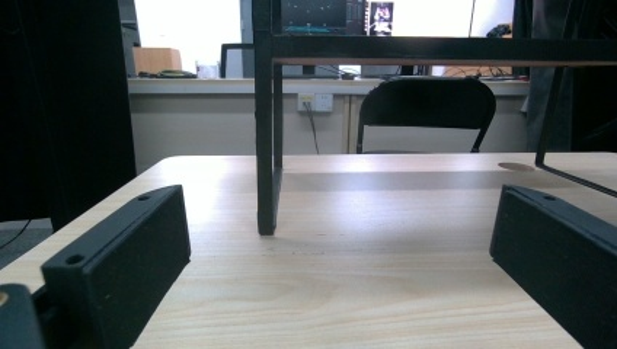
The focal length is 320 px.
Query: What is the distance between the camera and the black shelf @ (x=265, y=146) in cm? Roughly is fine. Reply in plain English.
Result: That's 23 centimeters.
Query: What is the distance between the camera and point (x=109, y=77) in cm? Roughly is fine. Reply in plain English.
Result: That's 115 centimeters.
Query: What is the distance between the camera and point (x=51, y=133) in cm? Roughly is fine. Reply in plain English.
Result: That's 112 centimeters.
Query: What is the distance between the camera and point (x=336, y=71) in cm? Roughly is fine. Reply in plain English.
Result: That's 185 centimeters.
